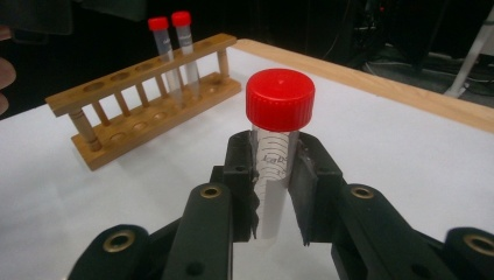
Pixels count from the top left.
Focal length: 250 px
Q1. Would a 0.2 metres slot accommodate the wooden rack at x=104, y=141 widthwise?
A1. yes

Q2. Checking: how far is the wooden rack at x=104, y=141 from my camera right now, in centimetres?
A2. 31 centimetres

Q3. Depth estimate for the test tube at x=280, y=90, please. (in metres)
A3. 0.06 metres

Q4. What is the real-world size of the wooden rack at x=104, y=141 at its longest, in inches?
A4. 9 inches

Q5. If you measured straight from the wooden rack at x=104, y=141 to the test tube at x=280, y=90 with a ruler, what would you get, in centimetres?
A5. 31 centimetres

